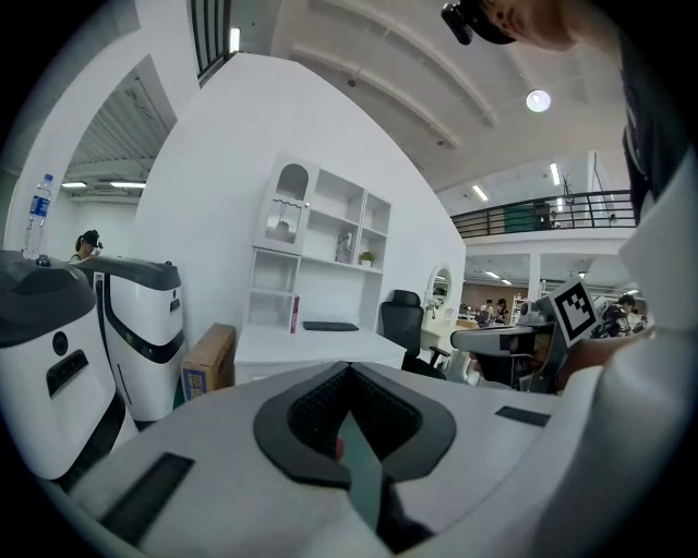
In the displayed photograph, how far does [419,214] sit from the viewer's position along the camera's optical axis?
194.1cm

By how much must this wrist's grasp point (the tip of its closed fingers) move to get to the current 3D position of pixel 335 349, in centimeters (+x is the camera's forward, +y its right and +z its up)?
(81.1, -9.1, -36.1)

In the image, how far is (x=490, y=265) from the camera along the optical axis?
5.009m

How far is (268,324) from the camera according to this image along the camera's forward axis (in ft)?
3.635

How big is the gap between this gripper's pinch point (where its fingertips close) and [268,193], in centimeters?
111.0

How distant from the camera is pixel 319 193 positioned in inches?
52.19

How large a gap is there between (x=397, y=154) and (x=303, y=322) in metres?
2.244

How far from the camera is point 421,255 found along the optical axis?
1973mm

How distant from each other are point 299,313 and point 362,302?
1.991 ft

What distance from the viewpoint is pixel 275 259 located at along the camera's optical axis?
4.002 feet

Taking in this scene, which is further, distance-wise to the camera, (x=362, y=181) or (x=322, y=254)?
(x=362, y=181)

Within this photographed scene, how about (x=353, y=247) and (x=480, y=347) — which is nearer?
(x=480, y=347)

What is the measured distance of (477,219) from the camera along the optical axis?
163.42 inches

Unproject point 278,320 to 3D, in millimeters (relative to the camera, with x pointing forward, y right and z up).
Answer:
(1235, -568, -336)

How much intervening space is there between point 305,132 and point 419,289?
7.062 ft

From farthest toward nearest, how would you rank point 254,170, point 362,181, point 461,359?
point 461,359 → point 362,181 → point 254,170

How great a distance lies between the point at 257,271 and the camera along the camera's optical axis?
1.168 metres

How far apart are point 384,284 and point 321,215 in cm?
96.5

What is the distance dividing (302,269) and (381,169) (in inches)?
56.14

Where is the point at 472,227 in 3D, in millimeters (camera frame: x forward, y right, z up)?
(4236, 3786, 1603)

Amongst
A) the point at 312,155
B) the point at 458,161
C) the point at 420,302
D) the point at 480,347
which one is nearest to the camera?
the point at 480,347

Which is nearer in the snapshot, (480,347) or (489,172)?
(480,347)

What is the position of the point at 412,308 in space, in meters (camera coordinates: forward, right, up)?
(1.771, 0.714, -0.338)

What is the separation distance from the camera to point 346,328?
1.330 meters

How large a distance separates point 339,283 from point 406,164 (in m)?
1.805

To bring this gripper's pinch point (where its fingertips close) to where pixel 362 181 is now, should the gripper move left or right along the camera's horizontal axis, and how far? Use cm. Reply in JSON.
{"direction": "right", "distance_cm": 12.7}

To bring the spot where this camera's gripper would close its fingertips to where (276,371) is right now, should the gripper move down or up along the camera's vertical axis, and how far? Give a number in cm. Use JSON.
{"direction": "down", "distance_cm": 36.4}
